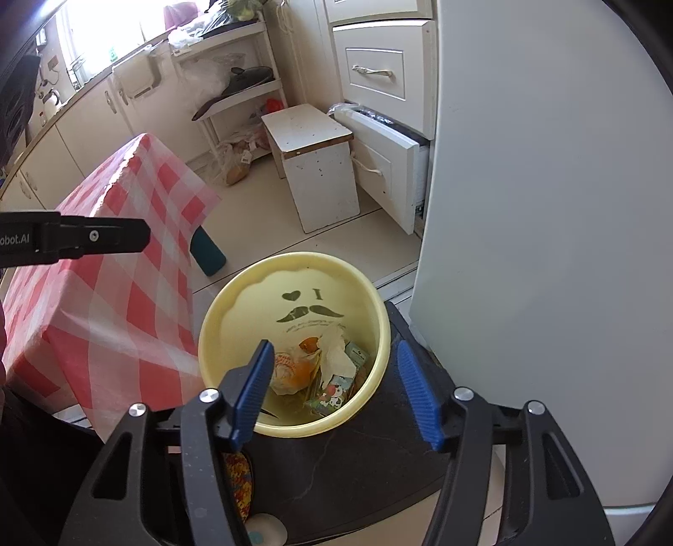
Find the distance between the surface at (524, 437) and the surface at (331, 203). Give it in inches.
26.3
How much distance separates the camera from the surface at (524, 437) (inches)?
2.0
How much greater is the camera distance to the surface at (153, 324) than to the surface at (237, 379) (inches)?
6.7
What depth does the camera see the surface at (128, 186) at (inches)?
10.1
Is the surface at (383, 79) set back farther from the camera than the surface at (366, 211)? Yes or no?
no
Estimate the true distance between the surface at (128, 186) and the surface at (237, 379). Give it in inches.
13.8
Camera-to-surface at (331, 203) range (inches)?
26.2
